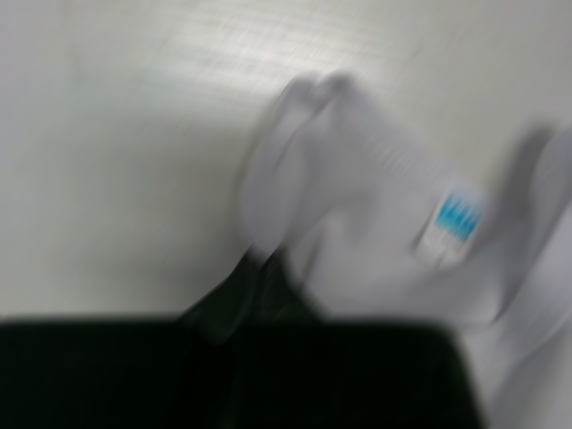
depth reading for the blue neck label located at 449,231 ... 16cm
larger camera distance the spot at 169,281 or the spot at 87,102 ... the spot at 169,281
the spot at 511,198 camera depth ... 16cm
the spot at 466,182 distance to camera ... 15cm
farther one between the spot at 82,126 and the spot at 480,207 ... the spot at 480,207
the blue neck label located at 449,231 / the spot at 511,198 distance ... 3cm
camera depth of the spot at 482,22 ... 14cm
